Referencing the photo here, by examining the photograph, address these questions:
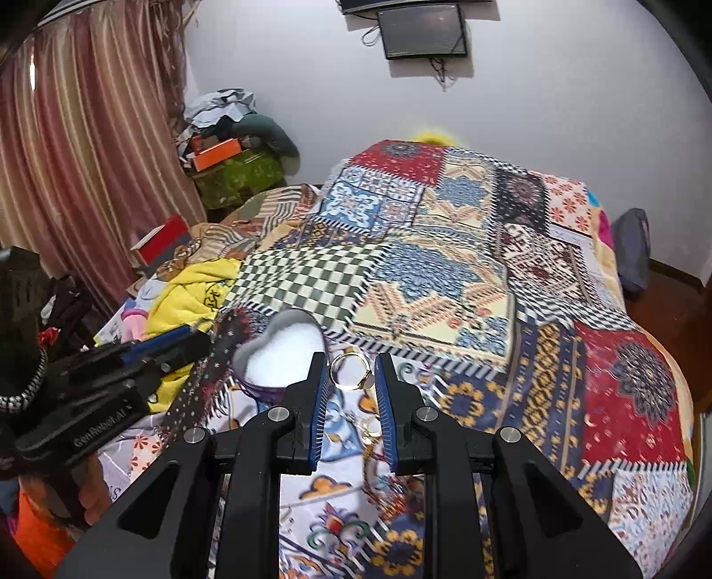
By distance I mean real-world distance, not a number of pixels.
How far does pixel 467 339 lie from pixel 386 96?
4.585 feet

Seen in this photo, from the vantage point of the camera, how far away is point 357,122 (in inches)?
51.98

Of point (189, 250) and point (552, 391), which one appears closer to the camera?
point (552, 391)

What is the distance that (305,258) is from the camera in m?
0.39

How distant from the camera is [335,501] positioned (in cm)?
17.4

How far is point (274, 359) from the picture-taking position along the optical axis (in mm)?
265

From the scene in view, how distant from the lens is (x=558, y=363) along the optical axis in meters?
0.20

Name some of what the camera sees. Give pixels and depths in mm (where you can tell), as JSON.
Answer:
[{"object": "box", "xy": [280, 356], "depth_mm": 268}, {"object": "gold ring", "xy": [351, 372]}]

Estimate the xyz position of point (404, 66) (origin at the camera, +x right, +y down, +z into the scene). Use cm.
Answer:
(28.2, -111.7, 97.8)

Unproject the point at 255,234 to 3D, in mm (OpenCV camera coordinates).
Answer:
(-338, -222, 961)

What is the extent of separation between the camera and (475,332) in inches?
9.86

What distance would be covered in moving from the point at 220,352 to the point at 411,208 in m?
0.49

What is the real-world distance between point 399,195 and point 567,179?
1.622 ft

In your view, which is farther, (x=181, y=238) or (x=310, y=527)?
(x=181, y=238)

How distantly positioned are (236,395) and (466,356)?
232 millimetres

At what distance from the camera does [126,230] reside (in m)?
1.29

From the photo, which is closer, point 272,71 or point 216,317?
point 216,317

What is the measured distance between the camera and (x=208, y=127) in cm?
124.3
